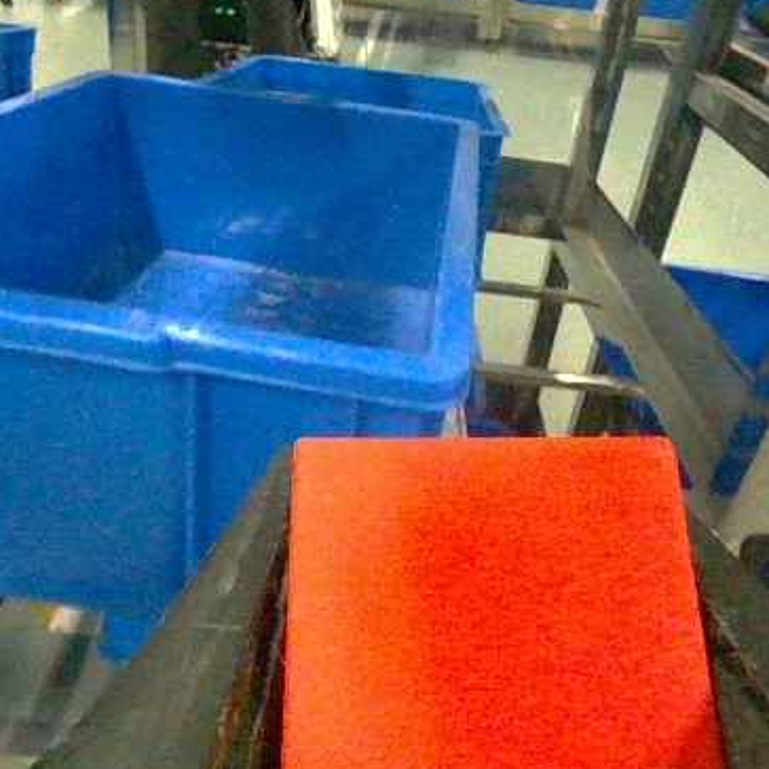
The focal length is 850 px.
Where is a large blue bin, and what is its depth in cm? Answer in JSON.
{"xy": [22, 341], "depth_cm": 32.5}
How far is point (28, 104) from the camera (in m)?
0.643
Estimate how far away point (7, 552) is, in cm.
39.7
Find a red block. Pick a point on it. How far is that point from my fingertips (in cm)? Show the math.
Where the fingertips would meet: pixel (460, 483), depth ~ 10.1 cm
Red block: pixel (497, 611), depth ~ 6.9 cm
Ahead = object depth - fingertip depth = 6.9 - 10.1 = -3.2 cm
Right of the fingertips ~ 0.0 cm
Down from the fingertips ~ 0.3 cm
Straight-line distance = sqrt(ahead**2 + right**2 + down**2) = sqrt((-3.2)**2 + 0.0**2 + 0.3**2) = 3.2 cm
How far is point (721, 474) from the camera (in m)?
0.567
